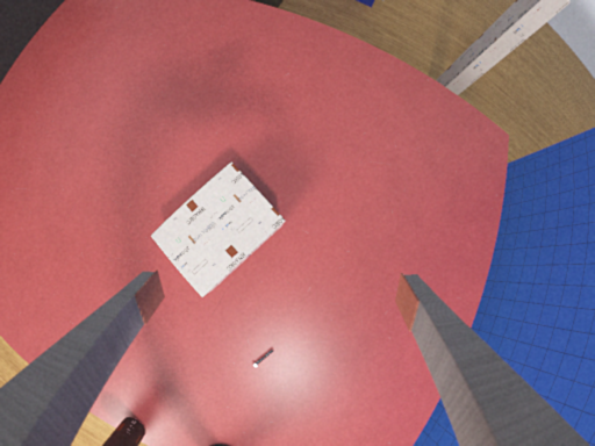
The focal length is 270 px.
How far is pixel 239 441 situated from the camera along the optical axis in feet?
1.293

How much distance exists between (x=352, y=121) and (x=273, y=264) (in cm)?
30.2

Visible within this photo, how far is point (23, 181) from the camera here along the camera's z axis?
15.26 inches

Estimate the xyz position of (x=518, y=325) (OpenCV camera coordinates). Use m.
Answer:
(0.497, 0.231, 0.446)

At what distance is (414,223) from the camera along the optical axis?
1.592 feet

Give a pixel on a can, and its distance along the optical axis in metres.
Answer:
[127, 433], 0.316 metres

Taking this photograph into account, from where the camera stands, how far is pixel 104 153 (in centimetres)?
42.3

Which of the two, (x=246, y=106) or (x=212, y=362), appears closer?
(x=212, y=362)

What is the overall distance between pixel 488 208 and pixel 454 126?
203 millimetres

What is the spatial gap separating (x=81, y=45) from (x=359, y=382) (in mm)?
991

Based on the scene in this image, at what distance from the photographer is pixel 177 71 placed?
1.511ft

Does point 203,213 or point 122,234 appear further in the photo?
point 122,234

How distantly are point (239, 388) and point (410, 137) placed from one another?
1.884 ft

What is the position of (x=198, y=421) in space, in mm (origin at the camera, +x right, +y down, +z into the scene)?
(-182, 364, 390)

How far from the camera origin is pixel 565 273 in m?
0.372

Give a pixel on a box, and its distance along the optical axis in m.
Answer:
(217, 229), 0.355 m

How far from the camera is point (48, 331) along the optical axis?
1.194 ft

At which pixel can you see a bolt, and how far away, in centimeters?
[263, 358], 41.6 centimeters

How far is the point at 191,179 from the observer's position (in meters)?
0.441

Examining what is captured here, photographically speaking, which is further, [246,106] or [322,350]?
[246,106]
